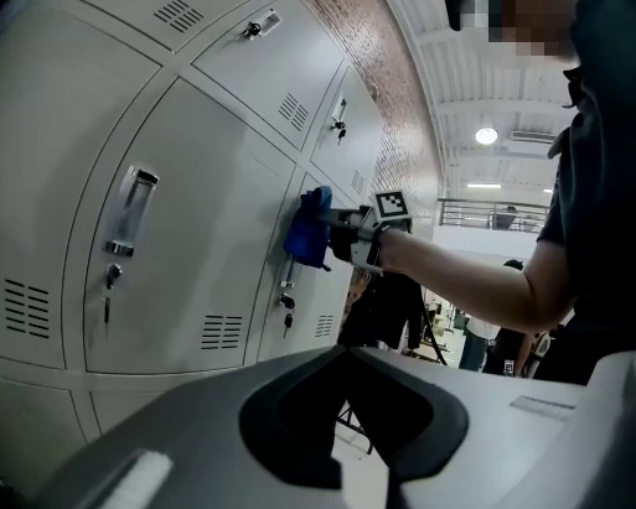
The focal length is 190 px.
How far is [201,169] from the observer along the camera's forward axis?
24.5cm

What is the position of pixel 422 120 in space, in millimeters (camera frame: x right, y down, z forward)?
(1893, -2596, 2782)

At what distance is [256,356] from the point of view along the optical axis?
1.148ft

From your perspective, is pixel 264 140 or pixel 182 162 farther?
pixel 264 140

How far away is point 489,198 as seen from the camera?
4.013 meters

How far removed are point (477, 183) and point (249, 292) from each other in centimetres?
627.6

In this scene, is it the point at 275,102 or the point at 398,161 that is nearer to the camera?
the point at 275,102

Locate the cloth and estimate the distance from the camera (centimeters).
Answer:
(311, 228), 36.8 centimeters

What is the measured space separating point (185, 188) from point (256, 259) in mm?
161

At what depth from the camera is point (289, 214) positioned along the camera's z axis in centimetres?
38.1

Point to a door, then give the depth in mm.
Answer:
(197, 252), 259 mm

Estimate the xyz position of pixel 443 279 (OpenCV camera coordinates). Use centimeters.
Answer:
(21.1, 4.2, 27.3)

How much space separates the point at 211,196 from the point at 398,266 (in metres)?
0.332

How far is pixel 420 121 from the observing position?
8.954ft

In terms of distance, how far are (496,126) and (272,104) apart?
17.772 ft

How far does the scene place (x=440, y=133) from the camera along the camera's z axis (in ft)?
11.620

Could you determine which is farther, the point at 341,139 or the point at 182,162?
the point at 341,139

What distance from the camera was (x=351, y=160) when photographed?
1.729 ft

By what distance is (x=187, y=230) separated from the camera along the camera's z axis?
246mm
